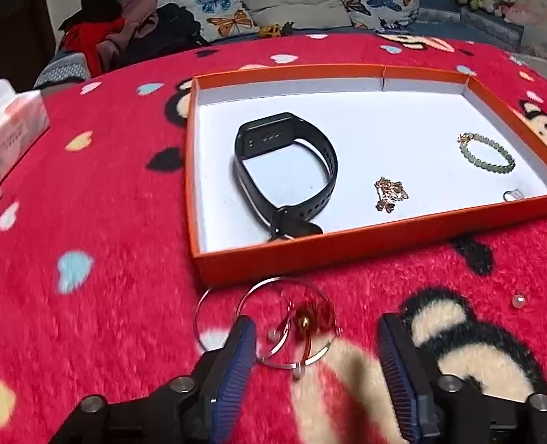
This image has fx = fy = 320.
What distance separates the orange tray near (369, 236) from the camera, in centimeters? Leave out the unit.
15.5

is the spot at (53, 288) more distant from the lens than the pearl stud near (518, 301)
Yes

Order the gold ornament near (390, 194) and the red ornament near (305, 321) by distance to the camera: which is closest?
red ornament

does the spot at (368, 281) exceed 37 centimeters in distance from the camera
No

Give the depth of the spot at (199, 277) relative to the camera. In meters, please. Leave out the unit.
0.172

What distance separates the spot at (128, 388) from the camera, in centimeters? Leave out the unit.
13.2

